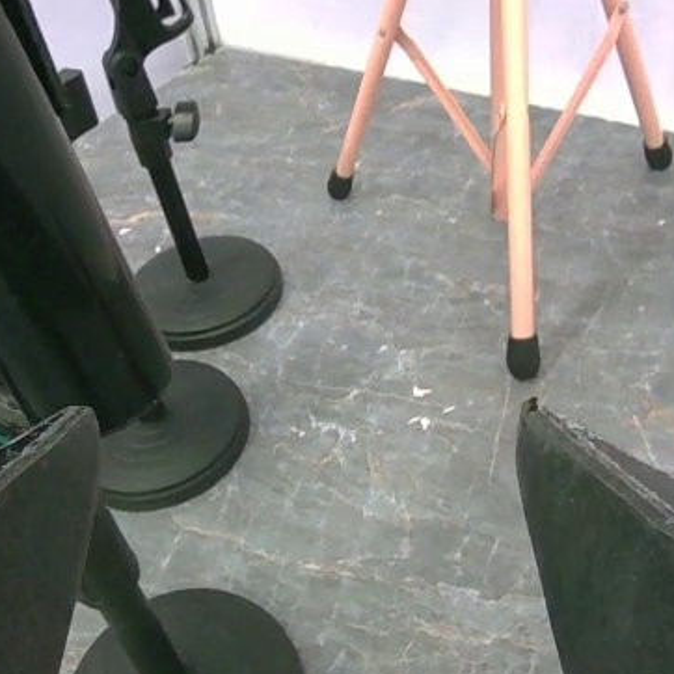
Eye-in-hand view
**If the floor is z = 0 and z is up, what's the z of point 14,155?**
Its height is 29.3 cm.

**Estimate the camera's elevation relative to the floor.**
It's 35.6 cm up.

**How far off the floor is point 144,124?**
It's 14.4 cm up.

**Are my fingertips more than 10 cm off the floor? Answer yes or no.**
Yes

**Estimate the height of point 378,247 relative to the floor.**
It's 0.0 cm up.

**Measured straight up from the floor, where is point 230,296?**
It's 1.7 cm up.

